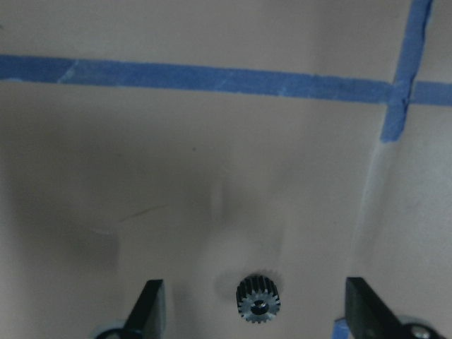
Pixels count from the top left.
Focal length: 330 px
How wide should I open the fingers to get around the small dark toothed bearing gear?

0.8 inches

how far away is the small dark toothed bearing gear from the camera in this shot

6.4 inches

